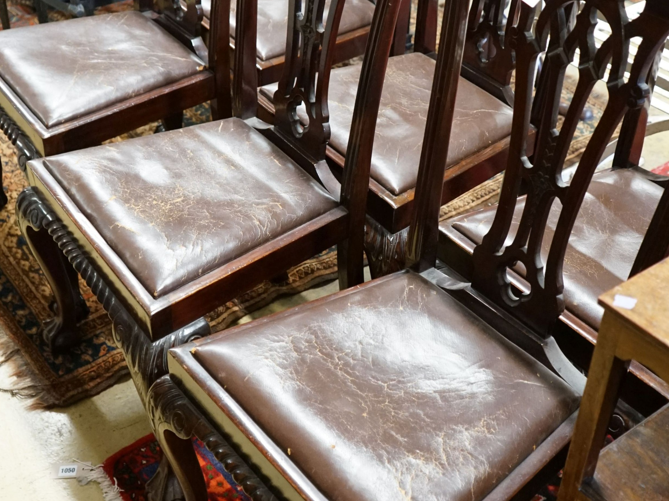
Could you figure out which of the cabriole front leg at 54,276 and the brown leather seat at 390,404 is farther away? the cabriole front leg
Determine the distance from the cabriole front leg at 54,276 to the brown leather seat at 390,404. around 0.79 m
